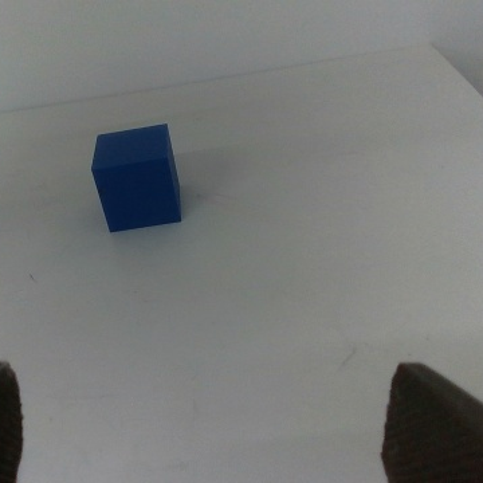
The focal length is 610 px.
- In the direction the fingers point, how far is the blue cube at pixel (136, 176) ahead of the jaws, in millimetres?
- Looks like 287 mm.
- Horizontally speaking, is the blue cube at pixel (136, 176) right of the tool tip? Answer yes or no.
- No
